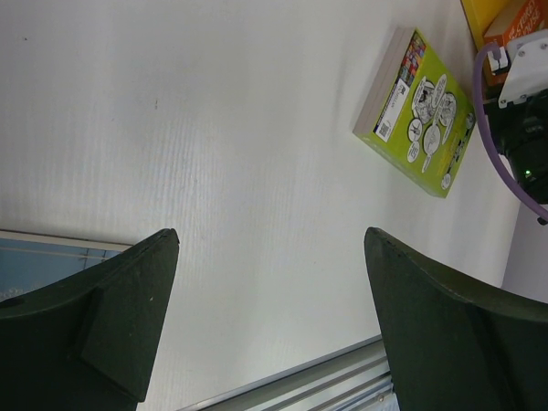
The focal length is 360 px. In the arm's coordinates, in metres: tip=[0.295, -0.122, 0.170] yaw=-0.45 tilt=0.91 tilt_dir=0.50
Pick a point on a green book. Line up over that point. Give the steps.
Green book: pixel (416, 119)
Spot straight below the gripper: (151, 189)
Offset right in the picture ≈ 0.301 m
Offset up in the picture ≈ 0.055 m
Picture right, in the arm's axes = (cos(yaw), sin(yaw)) = (cos(-0.45), sin(-0.45)) = (0.900, -0.435)
Picture up, in the arm's axes = (-sin(yaw), cos(yaw)) = (0.435, 0.900)
Move = offset right · picture right + offset up · picture up = 0.301 · (0.900, -0.435) + 0.055 · (0.435, 0.900) = (0.295, -0.081) m
Target = tip + move = (0.295, -0.122) + (0.295, -0.081) = (0.590, -0.203) m
Distance to move = √(0.295² + (-0.081)²) = 0.306 m
Lined up already (within 0.02 m)? 0.306 ≥ 0.02, so no
